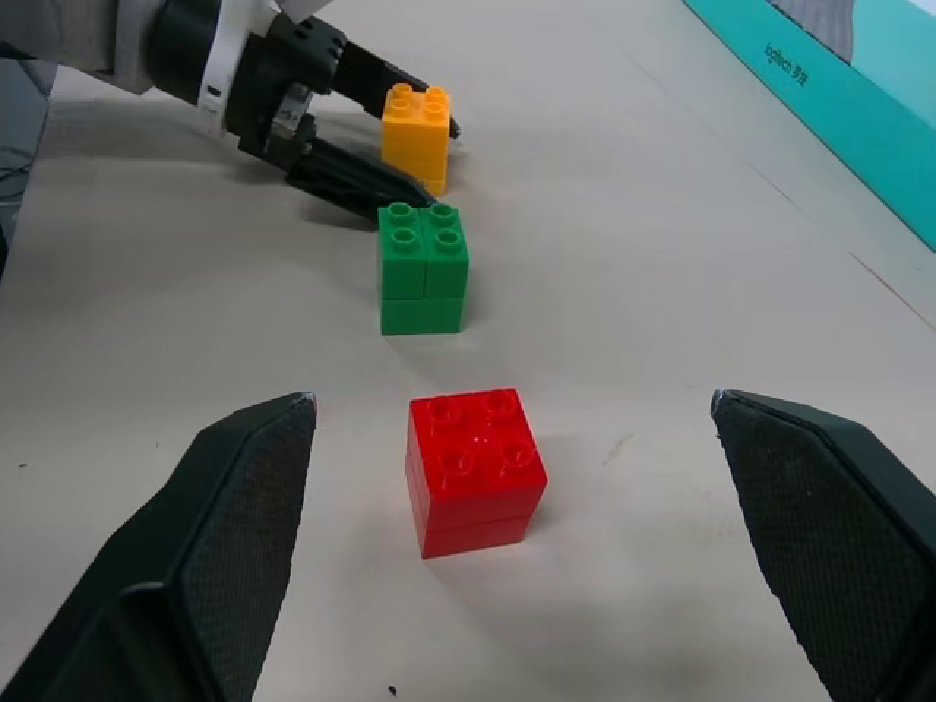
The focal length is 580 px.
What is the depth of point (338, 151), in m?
0.241
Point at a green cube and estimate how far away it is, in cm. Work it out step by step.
Pixel: (443, 234)
Edges: (442, 203), (448, 298)
Size in pixels = sqrt((448 - 442)^2 + (298 - 203)^2) = 95 px
True size ≈ 3.6 cm
Depth = focal length * true size / size in pixels = 580 * 3.6 / 95 = 22.0 cm
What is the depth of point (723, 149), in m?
0.350
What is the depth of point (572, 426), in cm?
19.8
